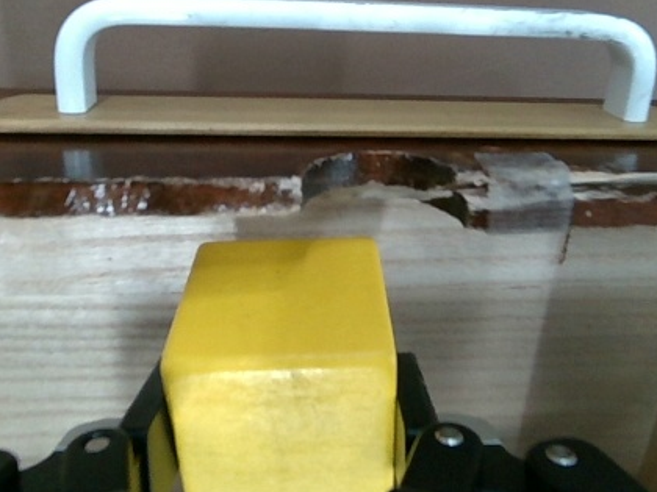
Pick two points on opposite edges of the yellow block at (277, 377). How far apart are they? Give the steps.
Physical span ≈ 4.8 cm
Edge pixels: (165, 381), (395, 374)
Span in the image = √((395 − 165)² + (381 − 374)²) = 230 px
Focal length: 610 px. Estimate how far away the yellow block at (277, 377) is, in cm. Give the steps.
Depth = focal length × physical span ÷ span in the image = 610 × 4.8 ÷ 230 = 12.7 cm
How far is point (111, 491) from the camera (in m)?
0.094
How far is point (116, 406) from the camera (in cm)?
23.4
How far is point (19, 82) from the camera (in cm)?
29.9
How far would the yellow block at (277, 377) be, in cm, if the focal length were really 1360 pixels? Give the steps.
Depth = focal length × physical span ÷ span in the image = 1360 × 4.8 ÷ 230 = 28.4 cm
